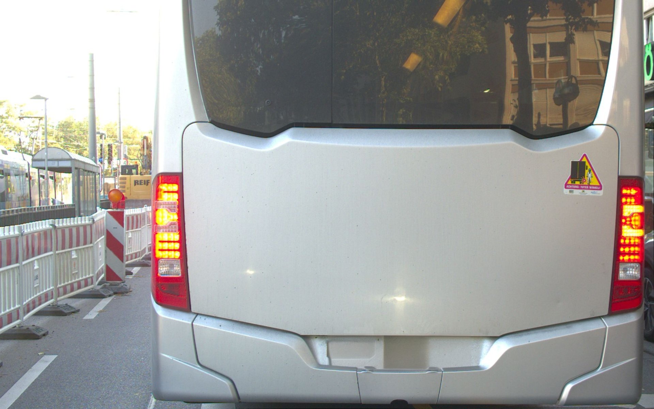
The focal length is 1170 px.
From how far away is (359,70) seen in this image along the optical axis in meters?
5.72

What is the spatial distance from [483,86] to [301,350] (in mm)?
1571

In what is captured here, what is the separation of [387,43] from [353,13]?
0.72 feet

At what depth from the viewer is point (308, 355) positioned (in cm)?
575

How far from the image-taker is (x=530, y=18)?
570 centimetres

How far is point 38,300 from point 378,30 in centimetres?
768

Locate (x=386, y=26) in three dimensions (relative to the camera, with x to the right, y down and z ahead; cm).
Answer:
(30, -84, 570)

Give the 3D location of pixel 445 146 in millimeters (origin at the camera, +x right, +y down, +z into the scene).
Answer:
(590, -260, 5693)

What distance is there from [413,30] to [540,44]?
62cm

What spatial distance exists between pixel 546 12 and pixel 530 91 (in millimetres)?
404

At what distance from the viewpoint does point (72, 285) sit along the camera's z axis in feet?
47.1

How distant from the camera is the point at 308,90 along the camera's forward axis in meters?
5.73

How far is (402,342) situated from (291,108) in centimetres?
126

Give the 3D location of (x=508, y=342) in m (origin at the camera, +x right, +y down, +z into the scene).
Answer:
(0.89, 0.69, 5.69)

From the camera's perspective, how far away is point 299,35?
5.70 m

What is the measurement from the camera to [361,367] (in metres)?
5.68

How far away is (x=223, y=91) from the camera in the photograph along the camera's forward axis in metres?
5.70

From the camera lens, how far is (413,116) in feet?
18.8
